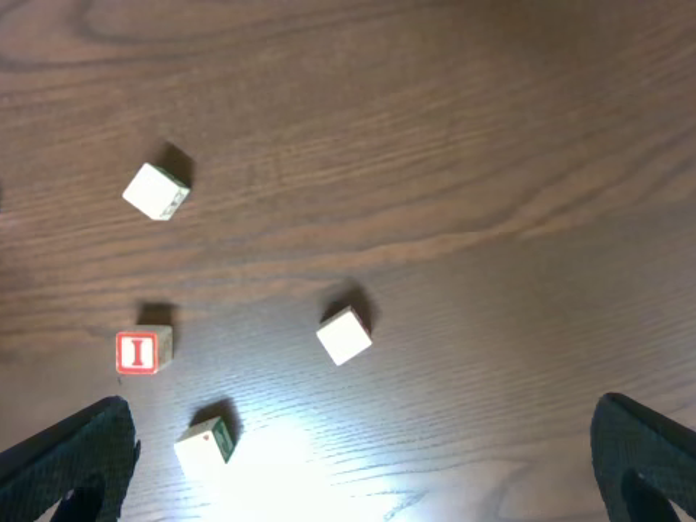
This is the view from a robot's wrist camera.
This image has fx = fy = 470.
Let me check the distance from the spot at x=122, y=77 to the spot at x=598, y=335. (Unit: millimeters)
roughly 426 millimetres
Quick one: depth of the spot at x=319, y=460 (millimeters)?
roughly 380 millimetres
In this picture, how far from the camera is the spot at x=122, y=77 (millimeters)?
roughly 368 millimetres
